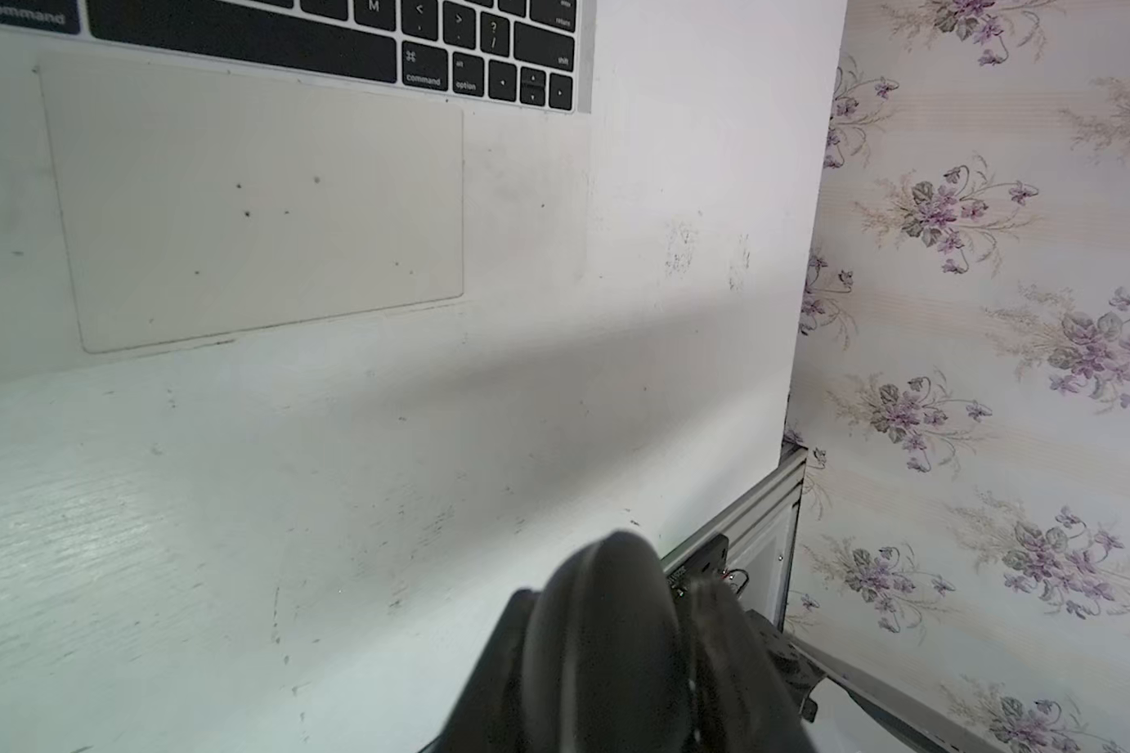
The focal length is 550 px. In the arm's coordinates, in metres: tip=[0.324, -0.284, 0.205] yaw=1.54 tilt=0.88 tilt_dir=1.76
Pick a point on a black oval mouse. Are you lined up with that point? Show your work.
Black oval mouse: pixel (607, 630)
Going straight down, the gripper lands at: (629, 610)
Offset right in the image ≈ -0.011 m
Offset up in the image ≈ 0.009 m (as if seen from straight overhead; perspective puts the point's pixel below the landing spot)
Image right, in the arm's axes = (cos(yaw), sin(yaw)) = (cos(1.54), sin(1.54)) = (0.031, 1.000)
Image up, in the arm's axes = (-sin(yaw), cos(yaw)) = (-1.000, 0.031)
Move = offset right × image right + offset up × image up = -0.011 × (0.031, 1.000) + 0.009 × (-1.000, 0.031) = (-0.009, -0.011) m
Goal = tip + move = (0.324, -0.284) + (-0.009, -0.011) = (0.315, -0.295) m
Distance to move = √((-0.009)² + (-0.011)²) = 0.014 m
Lined up (within 0.02 m)? 0.014 < 0.02, so yes
